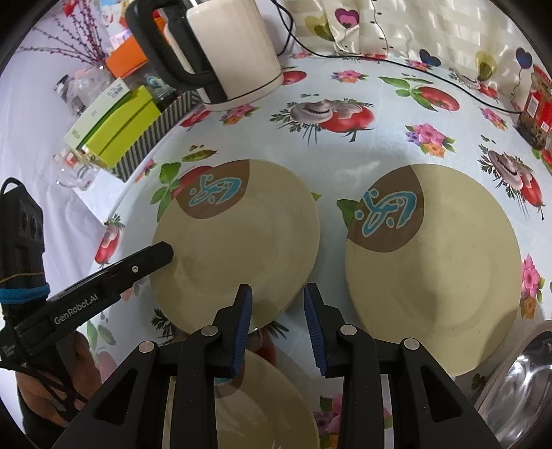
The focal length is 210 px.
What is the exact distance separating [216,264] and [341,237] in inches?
3.73

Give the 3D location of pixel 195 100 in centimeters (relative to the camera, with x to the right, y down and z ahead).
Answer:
(-15.7, -26.3, 33.3)

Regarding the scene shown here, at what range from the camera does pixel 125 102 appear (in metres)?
0.24

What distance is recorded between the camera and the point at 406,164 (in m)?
0.15

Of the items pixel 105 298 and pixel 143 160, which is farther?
pixel 143 160

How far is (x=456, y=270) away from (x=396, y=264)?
0.157 feet

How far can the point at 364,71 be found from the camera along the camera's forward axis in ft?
0.79

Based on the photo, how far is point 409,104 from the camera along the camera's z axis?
0.19 m

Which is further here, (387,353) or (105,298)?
(105,298)

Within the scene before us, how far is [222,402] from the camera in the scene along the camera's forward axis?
0.11 metres

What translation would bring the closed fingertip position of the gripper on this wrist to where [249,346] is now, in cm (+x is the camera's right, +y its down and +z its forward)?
(-1.9, 4.0, 0.1)

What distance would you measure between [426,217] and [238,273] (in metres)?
0.14

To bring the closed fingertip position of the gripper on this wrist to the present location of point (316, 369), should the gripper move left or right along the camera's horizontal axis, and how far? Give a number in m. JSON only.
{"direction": "right", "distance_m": 0.025}

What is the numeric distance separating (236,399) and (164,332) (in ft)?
0.28

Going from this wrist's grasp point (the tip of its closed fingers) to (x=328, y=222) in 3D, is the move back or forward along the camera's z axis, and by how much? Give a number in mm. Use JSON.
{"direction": "forward", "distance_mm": 24}

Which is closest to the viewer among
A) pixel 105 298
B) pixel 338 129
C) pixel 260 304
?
pixel 105 298

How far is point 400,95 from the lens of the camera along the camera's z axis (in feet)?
0.65

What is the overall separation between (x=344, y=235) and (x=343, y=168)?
0.06 m

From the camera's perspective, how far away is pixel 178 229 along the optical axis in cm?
17.8

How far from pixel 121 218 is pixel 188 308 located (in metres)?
0.20

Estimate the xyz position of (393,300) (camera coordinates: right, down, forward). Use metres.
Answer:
(0.071, 0.039, 0.109)

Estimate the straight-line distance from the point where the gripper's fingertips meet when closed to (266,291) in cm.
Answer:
0.7

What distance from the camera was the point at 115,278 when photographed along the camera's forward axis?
0.10m

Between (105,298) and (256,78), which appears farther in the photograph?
(256,78)

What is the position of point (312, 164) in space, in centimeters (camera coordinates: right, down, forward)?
(3.3, -6.2, 18.1)

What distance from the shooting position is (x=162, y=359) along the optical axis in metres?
0.06

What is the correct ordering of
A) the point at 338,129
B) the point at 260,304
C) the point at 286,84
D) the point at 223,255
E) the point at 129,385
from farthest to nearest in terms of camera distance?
the point at 286,84 → the point at 338,129 → the point at 223,255 → the point at 260,304 → the point at 129,385
